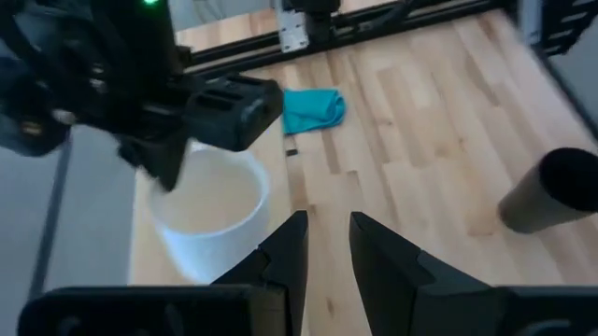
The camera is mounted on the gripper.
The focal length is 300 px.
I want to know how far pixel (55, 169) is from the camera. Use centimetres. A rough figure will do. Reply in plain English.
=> The distance from the camera to pixel (55, 169) is 173 cm.
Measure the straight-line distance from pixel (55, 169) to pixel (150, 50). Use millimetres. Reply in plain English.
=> Between pixel (55, 169) and pixel (150, 50), the distance is 2066 mm.
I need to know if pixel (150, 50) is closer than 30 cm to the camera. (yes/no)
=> Yes.
